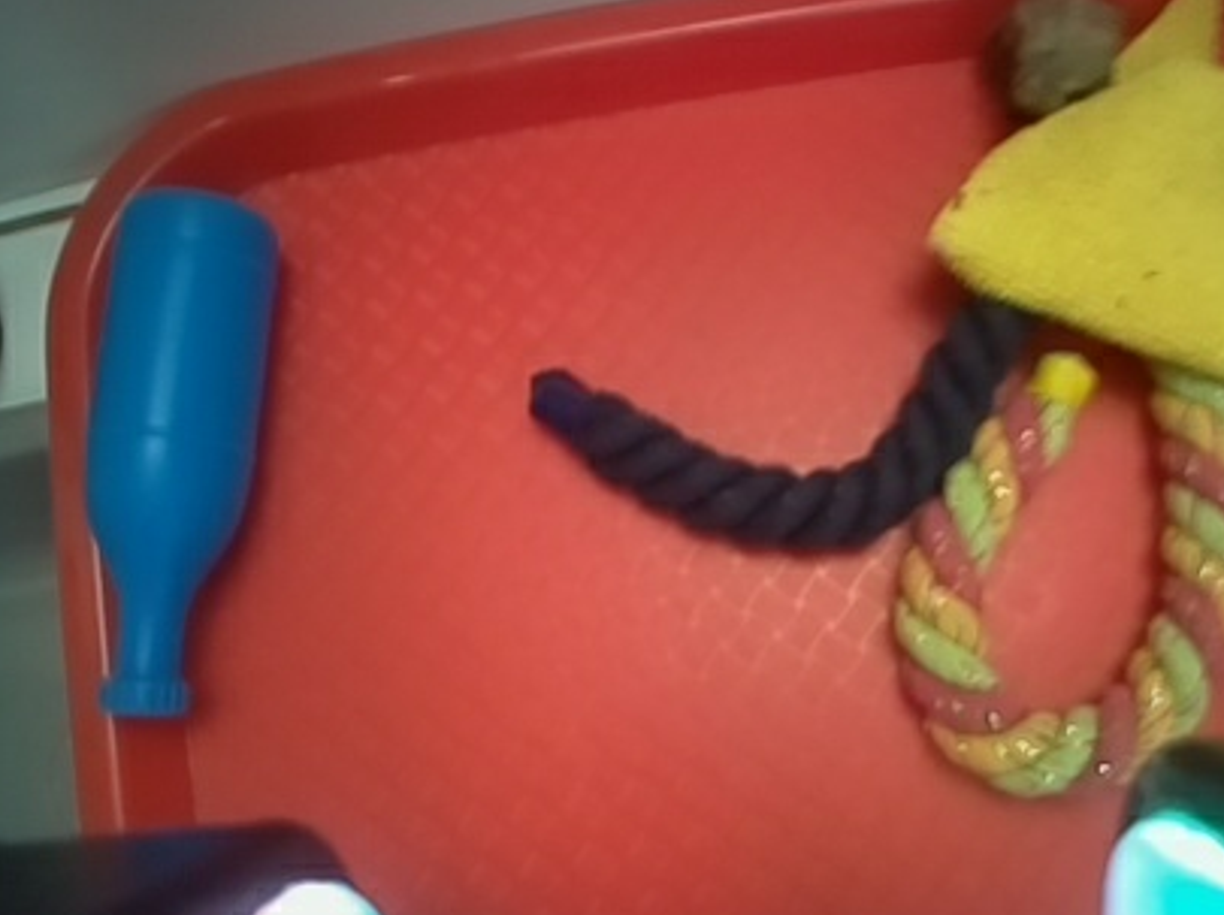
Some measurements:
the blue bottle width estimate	0.032 m
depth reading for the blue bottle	0.206 m
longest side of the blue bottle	0.112 m
